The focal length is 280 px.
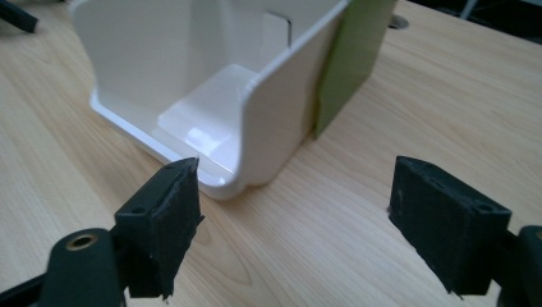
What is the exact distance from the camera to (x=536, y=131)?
0.270m

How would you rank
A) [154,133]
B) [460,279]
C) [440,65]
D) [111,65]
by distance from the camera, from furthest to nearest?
[440,65] → [154,133] → [111,65] → [460,279]

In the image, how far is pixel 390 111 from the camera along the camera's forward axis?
0.923ft

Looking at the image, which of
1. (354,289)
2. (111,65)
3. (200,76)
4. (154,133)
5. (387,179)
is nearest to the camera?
(354,289)

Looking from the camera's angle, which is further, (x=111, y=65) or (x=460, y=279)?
(x=111, y=65)

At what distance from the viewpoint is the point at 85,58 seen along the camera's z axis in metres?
0.325

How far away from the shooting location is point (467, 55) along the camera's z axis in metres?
0.351

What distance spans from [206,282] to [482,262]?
15.3 centimetres

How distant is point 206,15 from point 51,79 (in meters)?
0.189

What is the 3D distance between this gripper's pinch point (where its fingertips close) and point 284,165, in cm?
12.2

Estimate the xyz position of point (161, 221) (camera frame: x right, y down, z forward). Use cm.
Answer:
(-2.6, 1.7, 6.7)

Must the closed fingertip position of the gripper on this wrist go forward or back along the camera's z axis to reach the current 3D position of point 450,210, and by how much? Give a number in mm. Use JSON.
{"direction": "back", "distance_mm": 42}

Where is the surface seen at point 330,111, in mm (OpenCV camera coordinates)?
(54, -37, 250)

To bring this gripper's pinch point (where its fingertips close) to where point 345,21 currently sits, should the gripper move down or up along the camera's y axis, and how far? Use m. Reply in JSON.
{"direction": "up", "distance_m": 0.089}

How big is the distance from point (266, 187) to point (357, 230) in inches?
2.95

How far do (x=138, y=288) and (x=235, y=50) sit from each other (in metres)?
0.269

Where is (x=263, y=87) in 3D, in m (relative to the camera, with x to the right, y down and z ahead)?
(-0.003, -0.031, 0.132)

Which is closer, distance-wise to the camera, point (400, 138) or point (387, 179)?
point (387, 179)

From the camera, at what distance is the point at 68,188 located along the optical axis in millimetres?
215

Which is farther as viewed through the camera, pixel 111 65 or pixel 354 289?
pixel 111 65

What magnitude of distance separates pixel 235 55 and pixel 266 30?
0.060 metres

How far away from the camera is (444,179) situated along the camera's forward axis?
0.255 ft

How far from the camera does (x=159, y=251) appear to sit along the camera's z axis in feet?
0.217

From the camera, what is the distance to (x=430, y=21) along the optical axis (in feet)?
1.328

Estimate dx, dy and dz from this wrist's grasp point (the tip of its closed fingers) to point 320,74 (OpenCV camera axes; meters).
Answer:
(0.026, -0.061, 0.080)

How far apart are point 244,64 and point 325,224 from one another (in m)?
0.191

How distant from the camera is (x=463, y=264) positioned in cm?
6.8
